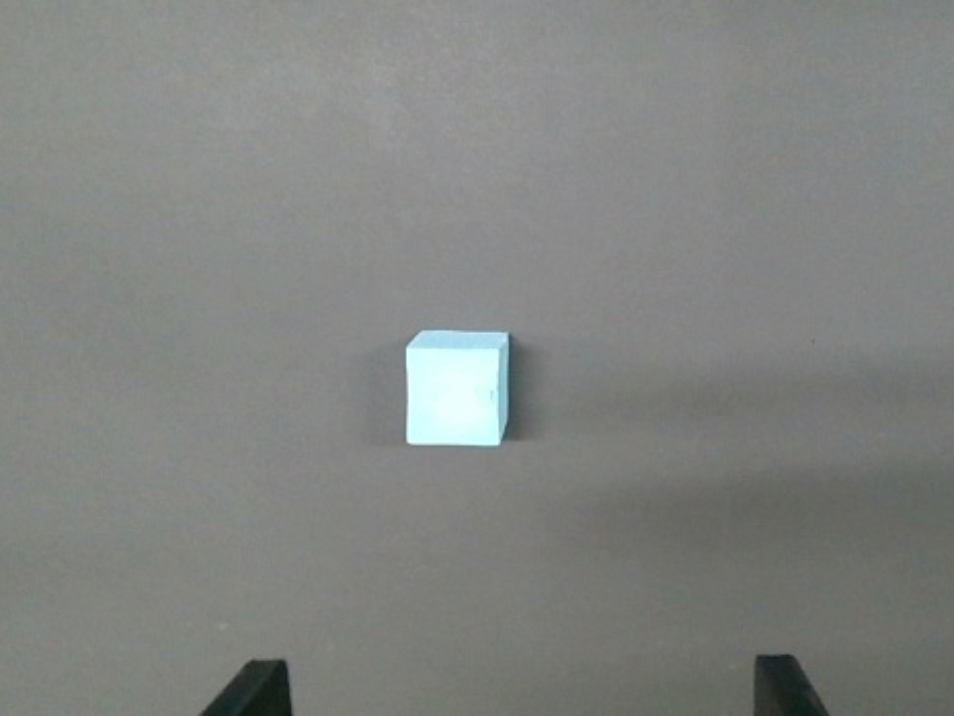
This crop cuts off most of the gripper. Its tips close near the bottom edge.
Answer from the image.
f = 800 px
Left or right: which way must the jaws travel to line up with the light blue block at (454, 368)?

Left.

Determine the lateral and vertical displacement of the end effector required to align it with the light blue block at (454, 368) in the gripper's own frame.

Left: 6.4 cm, up: 5.9 cm.

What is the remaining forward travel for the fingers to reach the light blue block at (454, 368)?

32.3 cm.

